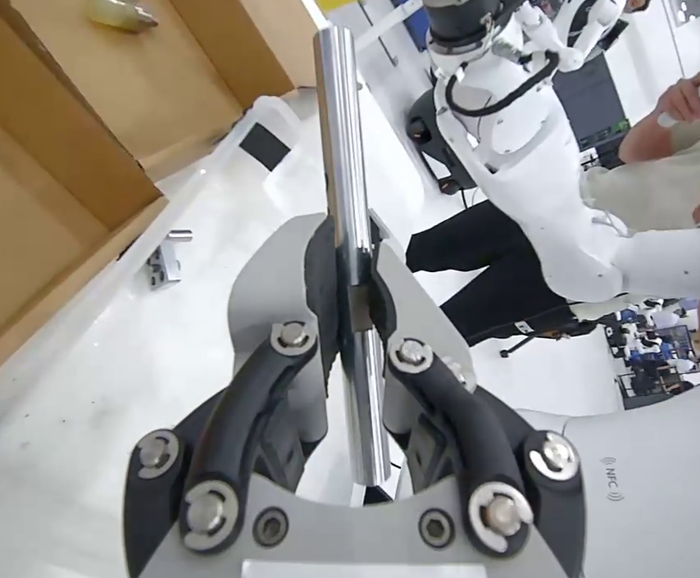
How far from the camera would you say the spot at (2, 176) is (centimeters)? 22 centimeters from the camera.
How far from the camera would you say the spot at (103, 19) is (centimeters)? 29 centimeters from the camera.
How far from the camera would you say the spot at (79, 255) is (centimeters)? 25 centimeters from the camera.
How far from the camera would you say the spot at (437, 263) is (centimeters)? 120 centimeters from the camera.
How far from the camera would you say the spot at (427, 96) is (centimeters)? 260 centimeters from the camera.
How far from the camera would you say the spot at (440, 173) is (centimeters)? 289 centimeters from the camera.
